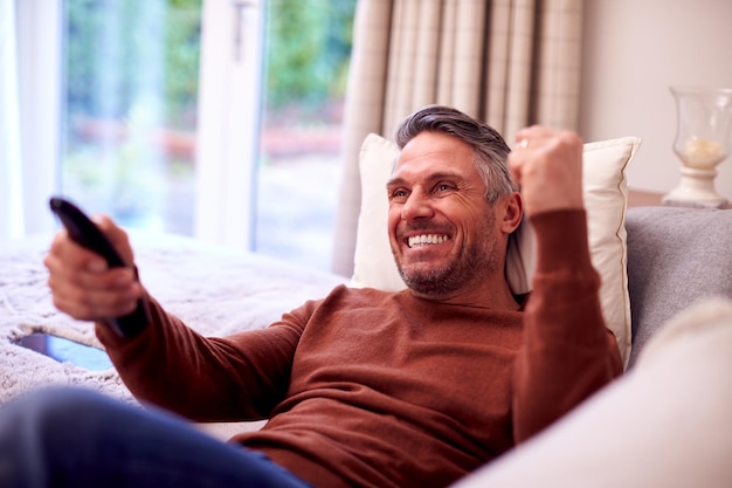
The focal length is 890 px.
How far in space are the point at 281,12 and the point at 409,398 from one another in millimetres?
2765

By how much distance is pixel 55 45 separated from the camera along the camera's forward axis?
4141 millimetres

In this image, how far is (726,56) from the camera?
264 cm

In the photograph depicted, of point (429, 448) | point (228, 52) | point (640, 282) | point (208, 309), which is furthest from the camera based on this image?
point (228, 52)

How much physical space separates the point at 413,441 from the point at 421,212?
472 mm

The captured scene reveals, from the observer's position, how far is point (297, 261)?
4.18 m

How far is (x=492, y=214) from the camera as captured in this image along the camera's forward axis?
1.69m

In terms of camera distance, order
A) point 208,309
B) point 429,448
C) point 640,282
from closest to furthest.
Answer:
point 429,448, point 640,282, point 208,309

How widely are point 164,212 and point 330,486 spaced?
126 inches

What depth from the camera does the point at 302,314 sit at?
1691 mm

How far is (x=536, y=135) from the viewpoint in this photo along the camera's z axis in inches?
49.1

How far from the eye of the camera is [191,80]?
4.04 m

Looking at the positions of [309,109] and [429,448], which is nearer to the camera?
[429,448]

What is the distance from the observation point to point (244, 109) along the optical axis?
385 centimetres

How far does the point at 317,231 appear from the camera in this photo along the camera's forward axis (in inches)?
165

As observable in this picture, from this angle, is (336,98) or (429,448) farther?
(336,98)

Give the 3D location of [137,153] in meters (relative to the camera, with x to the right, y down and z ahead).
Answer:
(-1.08, -0.43, 4.21)

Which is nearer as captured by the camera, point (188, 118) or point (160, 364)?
point (160, 364)

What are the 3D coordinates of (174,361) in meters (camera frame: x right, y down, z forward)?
(-0.31, 0.19, 1.42)

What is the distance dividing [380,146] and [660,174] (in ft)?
3.75

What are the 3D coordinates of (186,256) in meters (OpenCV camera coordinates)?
(-0.49, 0.04, 2.42)

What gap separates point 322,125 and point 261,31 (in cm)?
50

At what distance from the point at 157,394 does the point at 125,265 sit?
26 cm
